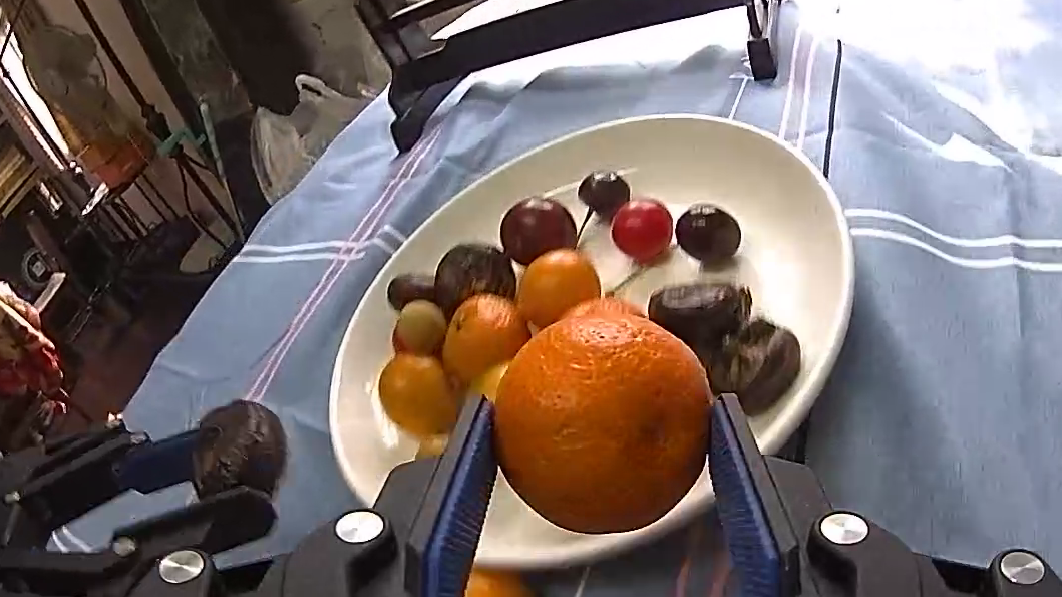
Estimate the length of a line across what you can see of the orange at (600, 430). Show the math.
True size ~ 4.2 cm
Edge pixels: (594, 532), (609, 314)
Size in the image = sqrt((609 - 594)**2 + (532 - 314)**2) = 219 px
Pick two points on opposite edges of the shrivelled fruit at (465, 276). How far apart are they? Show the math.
True size ~ 4.1 cm
Edge pixels: (433, 286), (510, 264)
Size in the image = sqrt((510 - 433)**2 + (286 - 264)**2) = 80 px
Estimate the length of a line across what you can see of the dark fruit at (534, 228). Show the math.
True size ~ 3.9 cm
Edge pixels: (501, 241), (570, 215)
Size in the image = sqrt((570 - 501)**2 + (241 - 215)**2) = 74 px
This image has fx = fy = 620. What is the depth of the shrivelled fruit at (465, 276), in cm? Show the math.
Distance = focal length * true size / size in the image = 620 * 4.1 / 80 = 31.8 cm
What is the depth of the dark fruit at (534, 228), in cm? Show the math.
Distance = focal length * true size / size in the image = 620 * 3.9 / 74 = 32.7 cm
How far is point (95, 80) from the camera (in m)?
1.694
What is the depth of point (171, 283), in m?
2.381
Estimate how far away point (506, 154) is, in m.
0.465
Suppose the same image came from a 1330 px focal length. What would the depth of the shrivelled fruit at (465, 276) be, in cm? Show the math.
Distance = focal length * true size / size in the image = 1330 * 4.1 / 80 = 68.2 cm
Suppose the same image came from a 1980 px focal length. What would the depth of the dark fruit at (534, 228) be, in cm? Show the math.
Distance = focal length * true size / size in the image = 1980 * 3.9 / 74 = 104.4 cm
